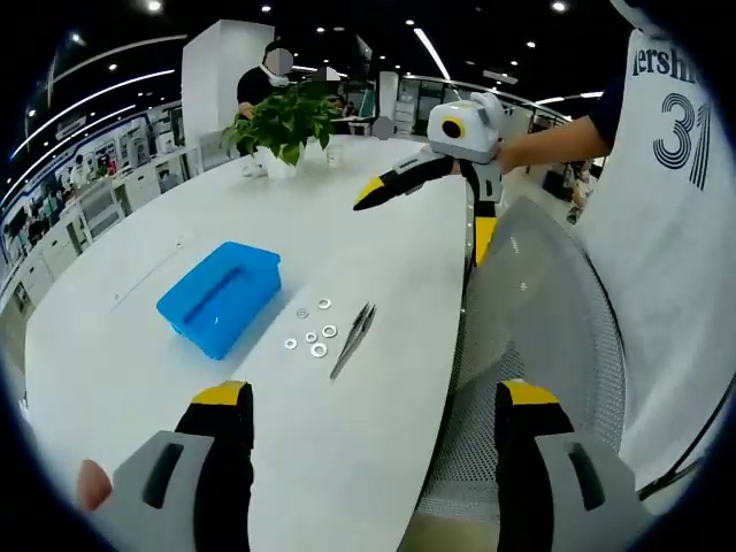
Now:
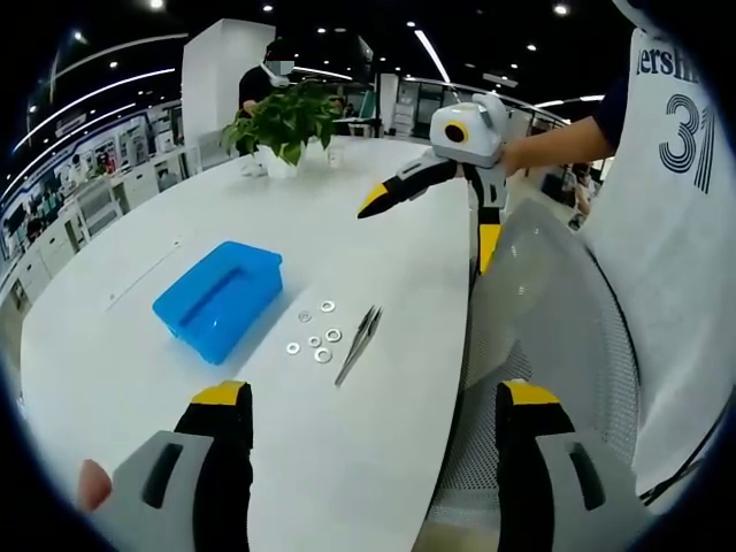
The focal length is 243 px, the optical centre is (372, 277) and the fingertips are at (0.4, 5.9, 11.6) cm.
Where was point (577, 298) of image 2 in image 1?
[571, 294]
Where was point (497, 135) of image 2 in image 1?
[494, 132]
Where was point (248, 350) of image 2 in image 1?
[248, 345]
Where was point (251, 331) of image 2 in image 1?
[251, 328]
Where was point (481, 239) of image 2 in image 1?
[476, 232]
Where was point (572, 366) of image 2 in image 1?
[564, 363]
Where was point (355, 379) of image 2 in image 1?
[350, 375]
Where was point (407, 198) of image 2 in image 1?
[403, 192]
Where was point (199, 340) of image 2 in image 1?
[201, 337]
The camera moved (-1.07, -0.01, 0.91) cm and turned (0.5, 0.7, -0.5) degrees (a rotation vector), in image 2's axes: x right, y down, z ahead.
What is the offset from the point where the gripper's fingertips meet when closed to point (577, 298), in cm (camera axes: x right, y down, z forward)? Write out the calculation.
Same point in image 1: (571, 294)
Lens distortion: too large to triangulate
Estimated depth ≈ 21.0 cm
Right of the camera ≈ 24.2 cm
Down from the camera ≈ 2.5 cm
Offset = (right, down, depth) - fingertips = (24.2, 2.5, 21.0) - (0.4, 5.9, 11.6) = (23.8, -3.4, 9.4) cm
Between the fingers? no
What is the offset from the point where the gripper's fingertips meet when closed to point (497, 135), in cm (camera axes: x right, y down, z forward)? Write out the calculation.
Same point in image 1: (494, 132)
Lens distortion: too large to triangulate
Estimated depth ≈ 20.1 cm
Right of the camera ≈ 13.3 cm
Down from the camera ≈ -15.1 cm
Offset = (right, down, depth) - fingertips = (13.3, -15.1, 20.1) - (0.4, 5.9, 11.6) = (12.9, -21.0, 8.5) cm
Between the fingers? no
